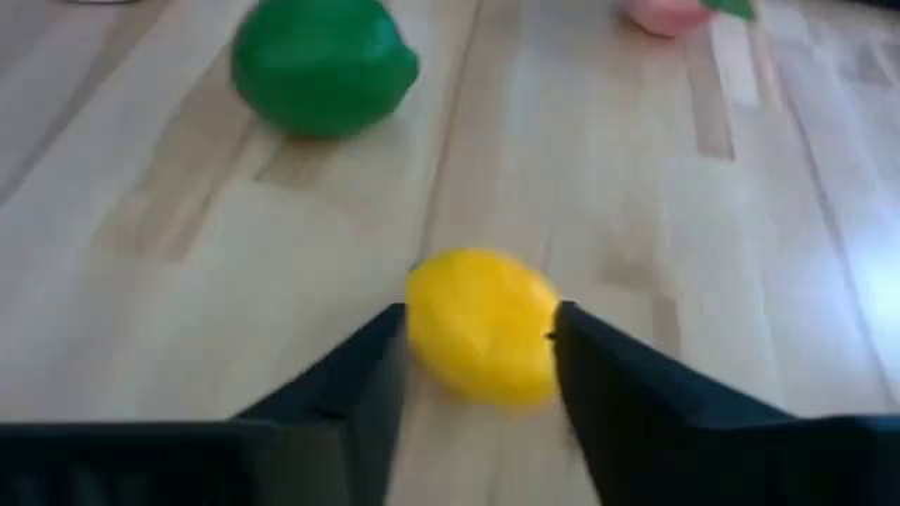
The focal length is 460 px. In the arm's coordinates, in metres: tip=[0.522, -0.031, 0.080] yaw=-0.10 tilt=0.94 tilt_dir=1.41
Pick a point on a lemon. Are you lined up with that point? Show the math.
Lemon: at (481, 323)
Spot straight below the gripper: (464, 402)
Gap right in the picture ≈ 0.005 m
Gap up in the picture ≈ 0.023 m
Picture right, in the arm's axes = (cos(yaw), sin(yaw)) = (cos(-0.10), sin(-0.10)) = (0.995, -0.100)
Picture up, in the arm's axes = (-sin(yaw), cos(yaw)) = (0.100, 0.995)
Move = gap right × picture right + gap up × picture up = 0.005 × (0.995, -0.100) + 0.023 × (0.100, 0.995) = (0.007, 0.022) m
New position = tip + move = (0.522, -0.031) + (0.007, 0.022) = (0.529, -0.009) m
Distance to move = √(0.007² + 0.022²) = 0.023 m
Lined up (within 0.02 m)? 0.023 ≥ 0.02, so no
